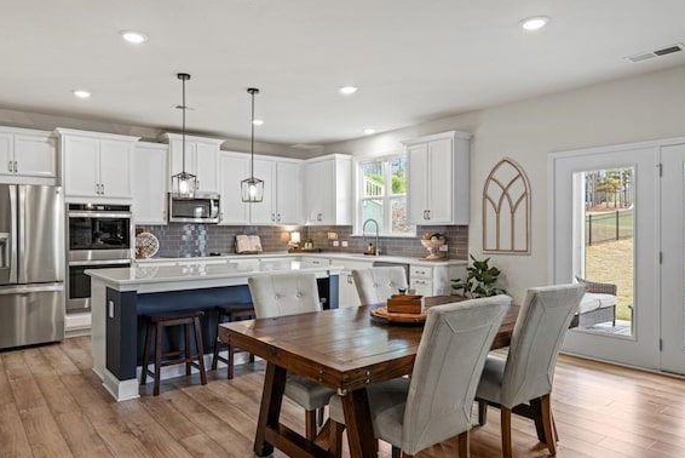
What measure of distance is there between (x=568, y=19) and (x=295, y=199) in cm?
505

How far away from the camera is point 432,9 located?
3.07m

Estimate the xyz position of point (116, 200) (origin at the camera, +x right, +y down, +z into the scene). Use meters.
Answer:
(-2.67, -0.34, 5.69)

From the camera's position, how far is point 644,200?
438 cm

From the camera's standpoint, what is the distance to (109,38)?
11.3 feet

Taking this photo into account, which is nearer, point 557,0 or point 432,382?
point 432,382

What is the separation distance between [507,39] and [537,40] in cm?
22

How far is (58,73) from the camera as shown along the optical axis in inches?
164

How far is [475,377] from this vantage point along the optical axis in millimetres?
2204

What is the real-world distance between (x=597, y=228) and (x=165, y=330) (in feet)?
13.3

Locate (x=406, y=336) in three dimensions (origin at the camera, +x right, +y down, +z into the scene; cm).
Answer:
(32, 54, 246)

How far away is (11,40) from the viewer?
346 cm

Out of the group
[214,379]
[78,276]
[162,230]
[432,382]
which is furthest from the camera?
[162,230]

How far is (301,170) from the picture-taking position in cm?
775

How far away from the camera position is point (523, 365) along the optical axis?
254 centimetres

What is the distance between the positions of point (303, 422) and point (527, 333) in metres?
1.56

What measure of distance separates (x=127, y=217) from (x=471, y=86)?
408cm

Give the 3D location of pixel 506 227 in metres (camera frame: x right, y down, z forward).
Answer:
(1.78, -0.02, 5.38)

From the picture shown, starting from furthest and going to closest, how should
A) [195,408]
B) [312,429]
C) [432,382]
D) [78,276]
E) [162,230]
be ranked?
[162,230] → [78,276] → [195,408] → [312,429] → [432,382]

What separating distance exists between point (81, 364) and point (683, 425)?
4729 millimetres

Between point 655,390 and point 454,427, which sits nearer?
point 454,427

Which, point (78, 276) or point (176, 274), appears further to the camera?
point (78, 276)

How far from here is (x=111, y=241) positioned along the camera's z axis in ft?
18.3
